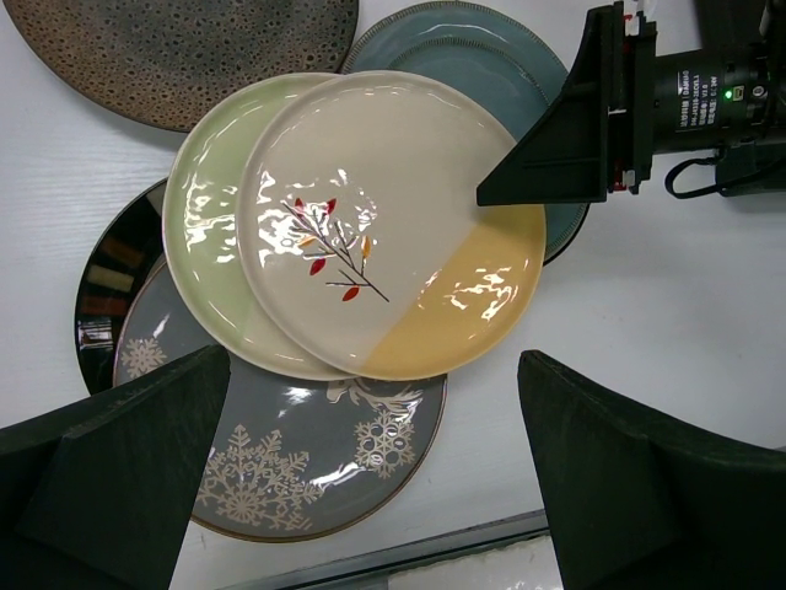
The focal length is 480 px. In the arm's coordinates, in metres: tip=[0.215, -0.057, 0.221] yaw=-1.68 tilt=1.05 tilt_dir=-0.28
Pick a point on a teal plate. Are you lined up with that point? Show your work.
Teal plate: pixel (464, 46)
Spot straight below the gripper: (306, 365)
Error right in the image ≈ 0.123 m
Error up in the image ≈ 0.258 m
Image right, in the arm's axes = (cos(yaw), sin(yaw)) = (cos(-1.68), sin(-1.68)) = (-0.109, -0.994)
Image up, in the arm's axes = (-sin(yaw), cos(yaw)) = (0.994, -0.109)
Move = error right · image right + error up · image up = 0.123 · (-0.109, -0.994) + 0.258 · (0.994, -0.109) = (0.243, -0.150) m
Goal = tip + move = (0.215, -0.057) + (0.243, -0.150) = (0.458, -0.207) m
Length of the move = √(0.243² + (-0.150)²) = 0.286 m
Lined up (within 0.02 m)? 0.286 ≥ 0.02, so no
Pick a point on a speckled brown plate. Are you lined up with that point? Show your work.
Speckled brown plate: pixel (156, 62)
Spot straight below the gripper: (306, 365)
Error right in the image ≈ -0.108 m
Error up in the image ≈ 0.213 m
Image right, in the arm's axes = (cos(yaw), sin(yaw)) = (cos(-1.68), sin(-1.68)) = (-0.109, -0.994)
Image up, in the arm's axes = (-sin(yaw), cos(yaw)) = (0.994, -0.109)
Move = error right · image right + error up · image up = -0.108 · (-0.109, -0.994) + 0.213 · (0.994, -0.109) = (0.223, 0.084) m
Goal = tip + move = (0.215, -0.057) + (0.223, 0.084) = (0.438, 0.027) m
Length of the move = √(0.223² + 0.084²) = 0.238 m
Lined up (within 0.02 m)? 0.238 ≥ 0.02, so no
